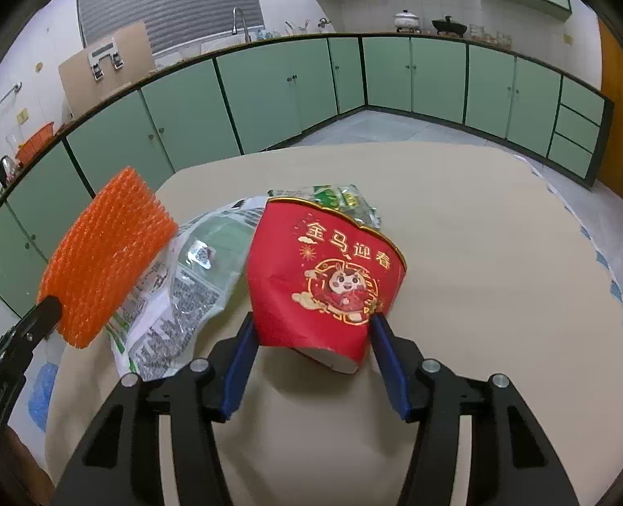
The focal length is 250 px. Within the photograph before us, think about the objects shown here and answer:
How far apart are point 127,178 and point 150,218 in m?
0.035

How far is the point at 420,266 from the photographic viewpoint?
0.159 metres

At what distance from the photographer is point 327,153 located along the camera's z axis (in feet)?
0.975

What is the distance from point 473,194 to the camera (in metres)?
0.202

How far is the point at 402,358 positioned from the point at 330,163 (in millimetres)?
244

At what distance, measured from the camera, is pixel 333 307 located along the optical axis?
10.7cm

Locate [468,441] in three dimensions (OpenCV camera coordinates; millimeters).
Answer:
(78, 95, 79)

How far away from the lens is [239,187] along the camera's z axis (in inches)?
10.79

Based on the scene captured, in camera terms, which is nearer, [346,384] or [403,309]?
[346,384]

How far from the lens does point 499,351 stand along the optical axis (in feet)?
0.349

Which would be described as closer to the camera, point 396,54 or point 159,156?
point 159,156

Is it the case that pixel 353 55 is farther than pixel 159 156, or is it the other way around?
pixel 353 55

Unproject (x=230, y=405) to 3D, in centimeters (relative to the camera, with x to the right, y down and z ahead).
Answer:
(-2.6, 4.8, 6.6)

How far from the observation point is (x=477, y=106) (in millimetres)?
1268

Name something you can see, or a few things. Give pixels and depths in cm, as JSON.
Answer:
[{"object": "green wrapper", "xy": [343, 196], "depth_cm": 19.3}, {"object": "red cup", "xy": [323, 284], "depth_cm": 11.2}]

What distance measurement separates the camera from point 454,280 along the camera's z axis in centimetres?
14.6

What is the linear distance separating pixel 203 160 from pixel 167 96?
1.446 feet

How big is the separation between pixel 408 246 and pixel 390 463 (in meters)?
0.144
